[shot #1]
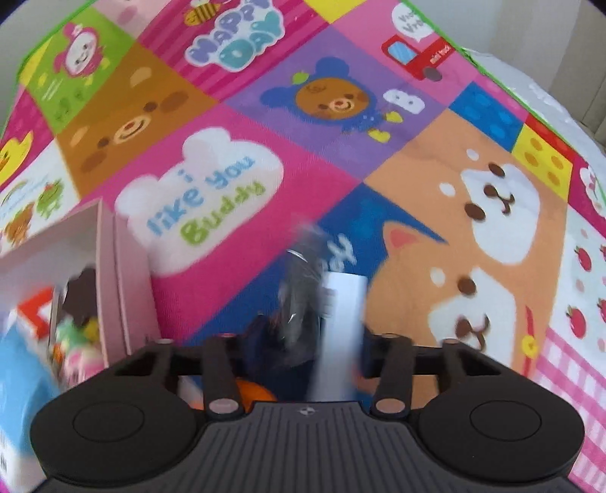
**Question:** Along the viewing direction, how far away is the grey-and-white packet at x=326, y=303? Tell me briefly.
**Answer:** Depth: 13 cm.

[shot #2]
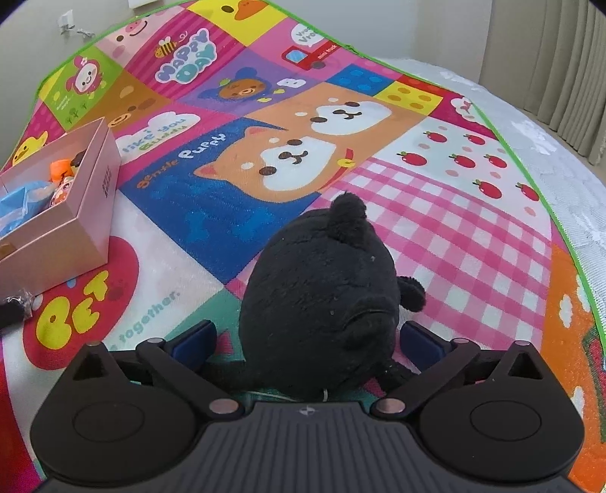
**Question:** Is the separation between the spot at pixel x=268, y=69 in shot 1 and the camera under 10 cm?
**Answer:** No.

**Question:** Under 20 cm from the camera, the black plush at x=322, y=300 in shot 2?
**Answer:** Yes.

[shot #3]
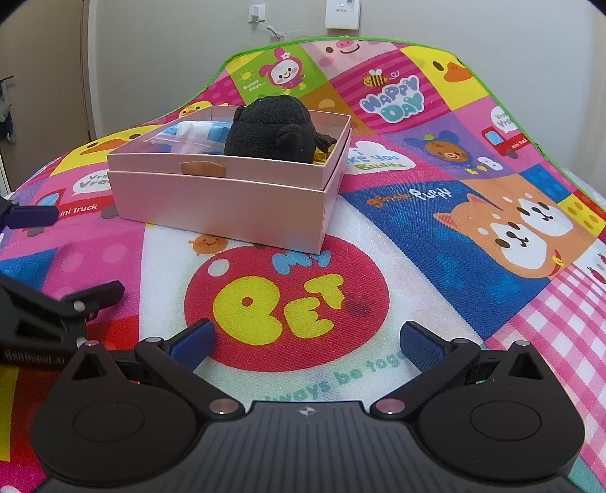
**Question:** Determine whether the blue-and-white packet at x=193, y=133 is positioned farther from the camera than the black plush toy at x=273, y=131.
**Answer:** Yes.

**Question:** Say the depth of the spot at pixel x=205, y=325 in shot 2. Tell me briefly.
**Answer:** 12 cm from the camera.

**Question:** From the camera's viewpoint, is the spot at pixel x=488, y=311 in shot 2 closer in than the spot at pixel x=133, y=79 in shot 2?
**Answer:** Yes.

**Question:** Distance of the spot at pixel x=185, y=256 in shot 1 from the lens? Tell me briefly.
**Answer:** I'd say 19 cm.

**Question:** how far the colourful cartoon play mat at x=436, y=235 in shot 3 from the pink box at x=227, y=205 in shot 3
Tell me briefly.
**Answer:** My estimate is 17 cm.

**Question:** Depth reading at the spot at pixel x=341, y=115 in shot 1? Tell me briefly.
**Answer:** Depth: 28 cm.

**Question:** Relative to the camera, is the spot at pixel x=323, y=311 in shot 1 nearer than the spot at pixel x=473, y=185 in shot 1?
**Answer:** Yes.

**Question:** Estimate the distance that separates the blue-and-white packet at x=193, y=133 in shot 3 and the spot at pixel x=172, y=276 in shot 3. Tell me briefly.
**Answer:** It comes to 15 cm.

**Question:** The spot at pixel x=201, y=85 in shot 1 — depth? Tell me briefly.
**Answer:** About 30 cm from the camera.

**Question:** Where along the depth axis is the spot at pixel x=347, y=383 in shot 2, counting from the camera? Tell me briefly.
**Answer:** I'd say 10 cm.

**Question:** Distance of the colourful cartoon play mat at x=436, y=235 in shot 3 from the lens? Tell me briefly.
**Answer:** 23 cm.

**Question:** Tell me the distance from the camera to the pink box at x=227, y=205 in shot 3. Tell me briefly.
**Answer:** I'd estimate 19 cm.

